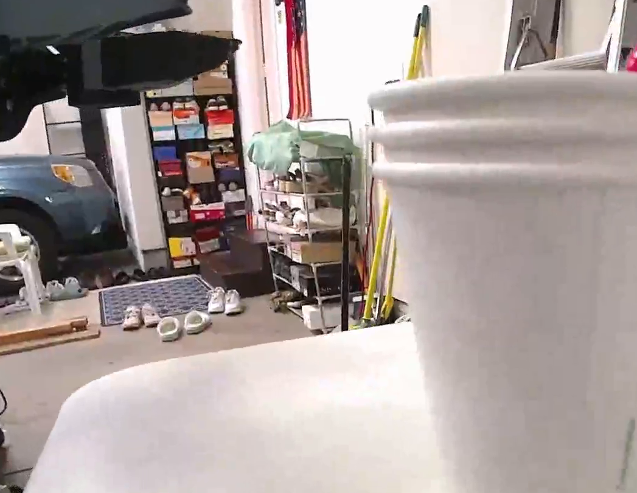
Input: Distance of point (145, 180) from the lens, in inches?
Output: It's 222.6 inches away.
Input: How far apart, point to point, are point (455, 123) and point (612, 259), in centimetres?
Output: roughly 3.9 centimetres
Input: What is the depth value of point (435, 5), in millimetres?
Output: Roughly 2324 millimetres from the viewpoint.
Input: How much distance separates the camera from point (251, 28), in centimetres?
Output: Maybe 496.1 centimetres.
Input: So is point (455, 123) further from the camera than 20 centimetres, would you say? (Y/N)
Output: N.
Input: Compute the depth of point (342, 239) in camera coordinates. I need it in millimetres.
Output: That's 3109 millimetres.
